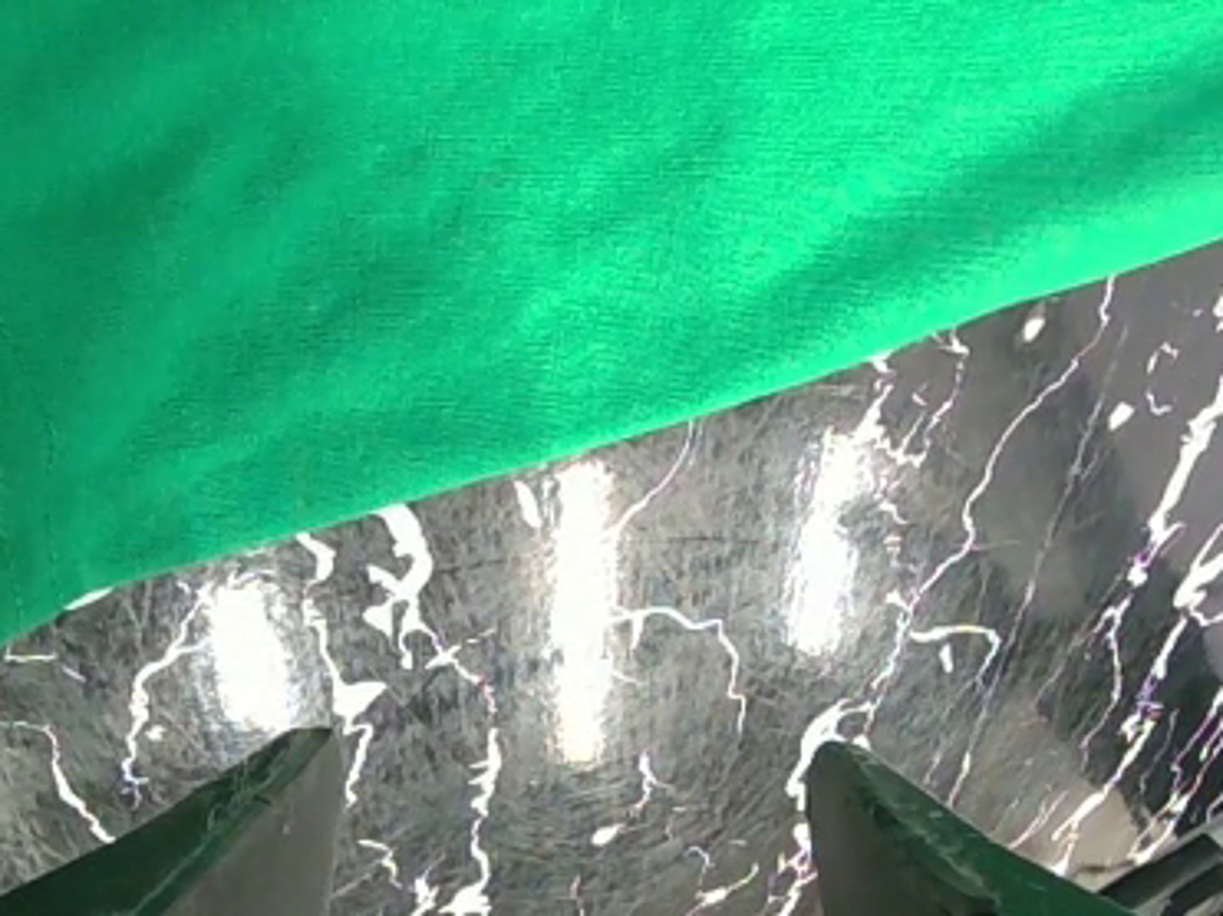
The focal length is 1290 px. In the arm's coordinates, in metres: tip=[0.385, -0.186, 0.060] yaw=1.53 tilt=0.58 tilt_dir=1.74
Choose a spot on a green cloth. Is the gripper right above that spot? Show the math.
Green cloth: at (97, 186)
Going straight down, the gripper lands at: (394, 537)
Offset right in the picture ≈ -0.030 m
Offset up in the picture ≈ 0.063 m
Picture right, in the arm's axes = (cos(yaw), sin(yaw)) = (cos(1.53), sin(1.53)) = (0.041, 0.999)
Picture up, in the arm's axes = (-sin(yaw), cos(yaw)) = (-0.999, 0.041)
Move = offset right * picture right + offset up * picture up = -0.030 * (0.041, 0.999) + 0.063 * (-0.999, 0.041) = (-0.064, -0.027) m
New position = tip + move = (0.385, -0.186) + (-0.064, -0.027) = (0.321, -0.213) m
Distance to move = sqrt((-0.064)^2 + (-0.027)^2) = 0.069 m
Lined up (within 0.02 m)? 0.069 >= 0.02, so no
